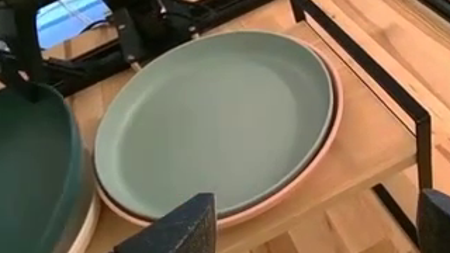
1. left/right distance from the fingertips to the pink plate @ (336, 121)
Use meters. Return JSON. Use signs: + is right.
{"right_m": 0.03}
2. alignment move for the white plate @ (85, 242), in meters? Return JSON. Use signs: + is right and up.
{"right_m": -0.14, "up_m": -0.13}
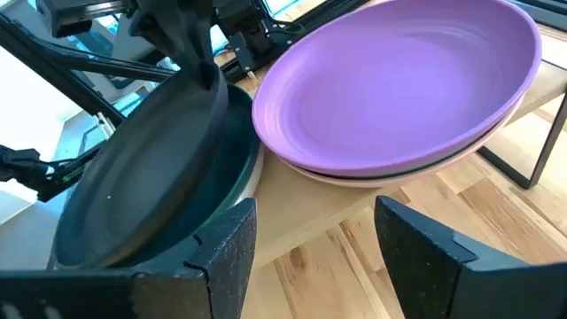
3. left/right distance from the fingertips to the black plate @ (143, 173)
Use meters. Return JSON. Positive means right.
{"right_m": -0.15}
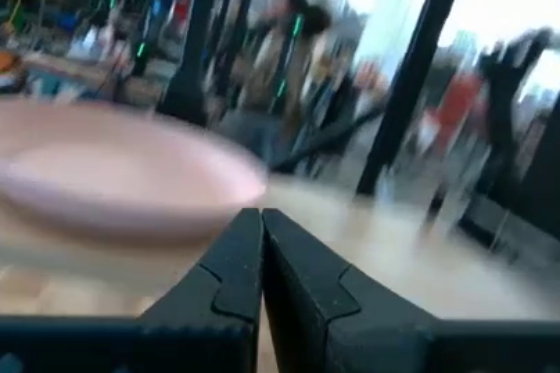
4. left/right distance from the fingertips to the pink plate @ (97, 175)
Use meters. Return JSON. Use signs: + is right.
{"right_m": -0.10}
